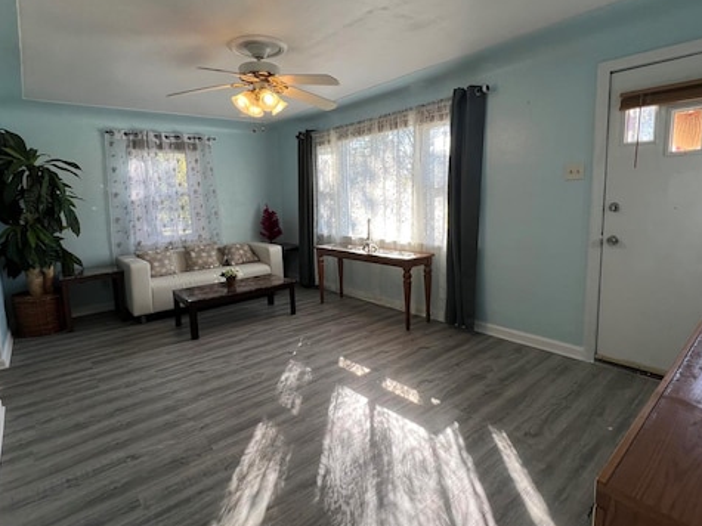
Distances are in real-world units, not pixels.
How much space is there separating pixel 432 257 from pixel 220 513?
2.75 meters

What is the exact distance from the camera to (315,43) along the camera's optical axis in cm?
249

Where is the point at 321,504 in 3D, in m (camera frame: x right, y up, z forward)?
(-0.13, -1.00, 1.66)

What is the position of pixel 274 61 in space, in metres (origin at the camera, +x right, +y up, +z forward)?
(-0.58, 1.53, 2.79)

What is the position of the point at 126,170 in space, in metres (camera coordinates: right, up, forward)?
(-2.66, 1.10, 4.41)

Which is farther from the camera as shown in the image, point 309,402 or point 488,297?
point 488,297

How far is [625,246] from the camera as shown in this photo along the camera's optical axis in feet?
8.63

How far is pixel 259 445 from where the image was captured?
2025 mm

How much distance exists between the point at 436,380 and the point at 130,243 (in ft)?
12.7

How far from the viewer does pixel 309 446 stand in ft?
6.62

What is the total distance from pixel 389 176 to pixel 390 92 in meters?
0.85

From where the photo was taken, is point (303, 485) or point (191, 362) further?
point (191, 362)

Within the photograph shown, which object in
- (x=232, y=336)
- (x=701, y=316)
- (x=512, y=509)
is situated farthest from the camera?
(x=232, y=336)

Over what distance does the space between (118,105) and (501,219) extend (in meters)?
4.03

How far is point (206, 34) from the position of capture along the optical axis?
2.30 m

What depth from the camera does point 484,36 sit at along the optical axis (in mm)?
2501

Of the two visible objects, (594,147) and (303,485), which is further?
(594,147)

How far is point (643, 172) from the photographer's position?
8.17ft

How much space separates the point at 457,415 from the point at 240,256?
3.47 metres

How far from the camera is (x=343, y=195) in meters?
4.67

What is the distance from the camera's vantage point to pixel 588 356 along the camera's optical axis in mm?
2881

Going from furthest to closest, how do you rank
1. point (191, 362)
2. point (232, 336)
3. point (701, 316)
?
point (232, 336) > point (191, 362) > point (701, 316)

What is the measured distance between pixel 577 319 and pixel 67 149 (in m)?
5.22
